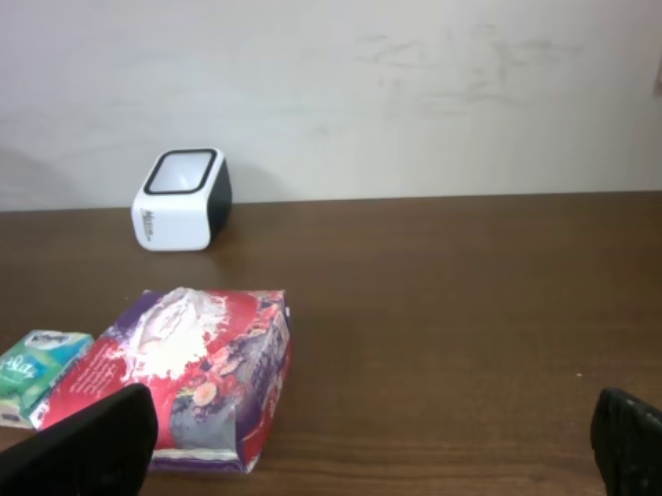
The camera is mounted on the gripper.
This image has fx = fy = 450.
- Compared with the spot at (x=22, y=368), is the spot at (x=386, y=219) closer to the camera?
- No.
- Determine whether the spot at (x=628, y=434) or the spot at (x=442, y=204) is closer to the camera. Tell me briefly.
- It's the spot at (x=628, y=434).
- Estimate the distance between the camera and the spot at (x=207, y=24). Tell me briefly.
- Maybe 0.550 metres.
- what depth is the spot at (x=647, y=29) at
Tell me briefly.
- Somewhere near 0.481 metres.
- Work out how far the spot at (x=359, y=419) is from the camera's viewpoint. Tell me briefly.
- The depth is 0.301 metres.
